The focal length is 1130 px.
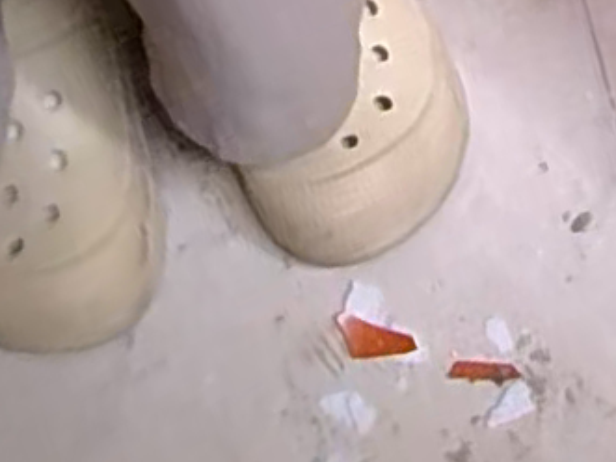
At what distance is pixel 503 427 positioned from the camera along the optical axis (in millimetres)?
450

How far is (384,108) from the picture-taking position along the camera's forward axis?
0.46 metres

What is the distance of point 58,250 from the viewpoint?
46.2cm

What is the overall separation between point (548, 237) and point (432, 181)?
0.06 metres

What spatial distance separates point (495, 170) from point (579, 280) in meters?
0.06

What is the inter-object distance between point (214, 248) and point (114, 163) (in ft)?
0.19

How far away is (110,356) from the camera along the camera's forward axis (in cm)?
49.2

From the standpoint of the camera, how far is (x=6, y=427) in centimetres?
49.2

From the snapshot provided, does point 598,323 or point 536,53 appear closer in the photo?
point 598,323

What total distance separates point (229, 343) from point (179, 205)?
0.07m

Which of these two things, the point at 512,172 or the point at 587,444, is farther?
the point at 512,172

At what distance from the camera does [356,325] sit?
47.4cm

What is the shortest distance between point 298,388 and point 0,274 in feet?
0.41

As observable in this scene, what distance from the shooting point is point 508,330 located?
0.46 m

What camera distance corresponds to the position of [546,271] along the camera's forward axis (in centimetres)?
47.2

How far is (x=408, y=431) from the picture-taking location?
456 millimetres

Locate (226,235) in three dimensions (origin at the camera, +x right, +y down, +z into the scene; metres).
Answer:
(-0.035, 0.002, 0.504)

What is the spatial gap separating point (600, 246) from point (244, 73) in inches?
7.42

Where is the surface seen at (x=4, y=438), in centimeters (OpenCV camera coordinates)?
(-12.5, 8.7, 49.0)

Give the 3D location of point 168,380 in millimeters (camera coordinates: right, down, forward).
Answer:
(-57, 63, 482)

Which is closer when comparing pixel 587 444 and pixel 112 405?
pixel 587 444
